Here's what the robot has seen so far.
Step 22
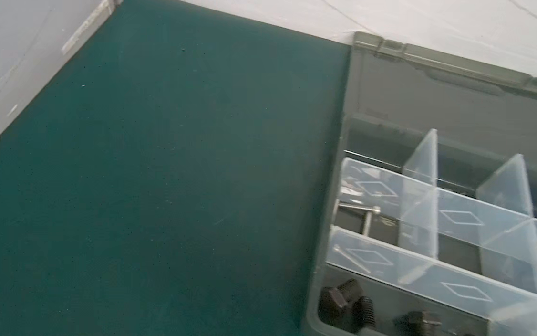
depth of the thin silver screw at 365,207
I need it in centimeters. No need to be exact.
31 cm
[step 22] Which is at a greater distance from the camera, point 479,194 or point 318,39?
point 318,39
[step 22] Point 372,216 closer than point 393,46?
yes
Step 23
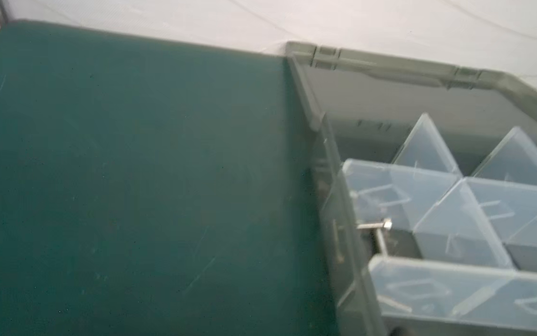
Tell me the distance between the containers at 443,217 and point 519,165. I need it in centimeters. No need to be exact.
9 cm
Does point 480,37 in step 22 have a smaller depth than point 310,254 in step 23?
no
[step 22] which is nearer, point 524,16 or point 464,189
point 464,189
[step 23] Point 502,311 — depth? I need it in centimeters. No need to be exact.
19 cm
